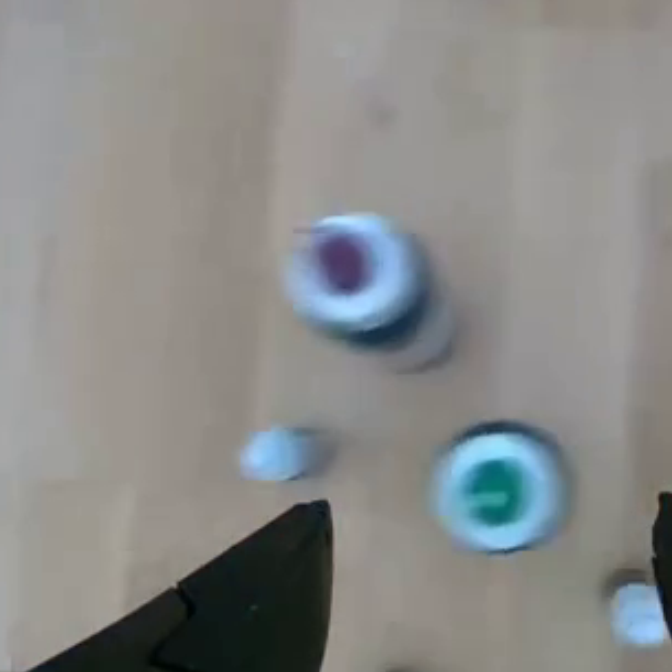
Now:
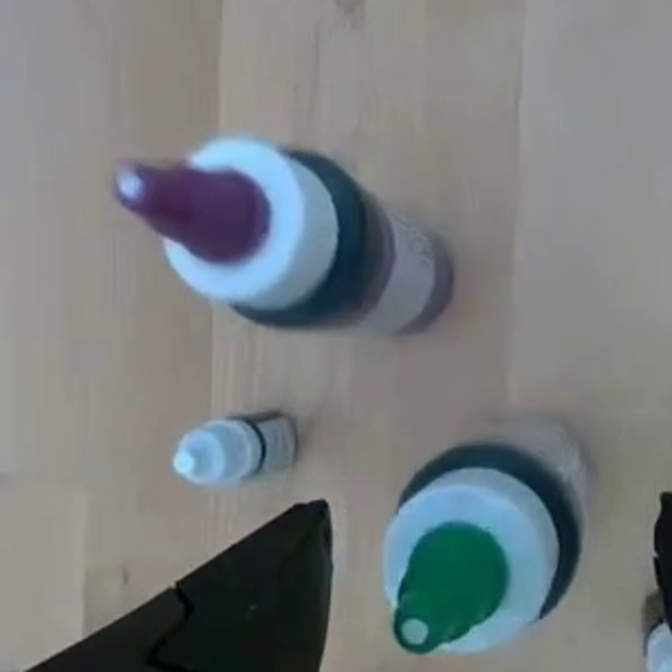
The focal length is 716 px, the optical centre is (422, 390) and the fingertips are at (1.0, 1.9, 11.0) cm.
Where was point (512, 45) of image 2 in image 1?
[503, 156]
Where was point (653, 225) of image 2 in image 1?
[606, 293]
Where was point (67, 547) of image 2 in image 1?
[111, 539]
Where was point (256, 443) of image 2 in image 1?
[306, 447]
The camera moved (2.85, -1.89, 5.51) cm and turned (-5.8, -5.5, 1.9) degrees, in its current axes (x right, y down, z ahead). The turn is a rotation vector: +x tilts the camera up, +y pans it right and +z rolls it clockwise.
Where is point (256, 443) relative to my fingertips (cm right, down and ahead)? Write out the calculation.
Match in image 1: (306, 447)
Lens distortion: small
Corrected for the turn = (306, 447) rotated by (5.8, 5.5, -1.9) degrees = (377, 377)
Shift in x = 377 - 256 = 121 px
Pixels from centre = 377 - 422 = -45 px
Depth = (focal length * move right - pixels from centre * move ahead) / shift = (716 * 2.85 - (-45) * 5.51) / 121 = (2040.6 - (-247.95)) / 121 = 2288.55 / 121 = 18.9 cm
Right of the camera = (x - centre x) * depth / focal length = (256 - 422) * 18.9 / 716 = -4.4 cm
Down from the camera = (y - centre y) * depth / focal length = (443 - 390) * 18.9 / 716 = 1.4 cm
From the fingertips = (right, down, depth) - fingertips = (-4.4, 1.4, 18.9) - (1.0, 1.9, 11.0) = (-5.4, -0.5, 7.9) cm
Would the fingertips close on that exact spot? no
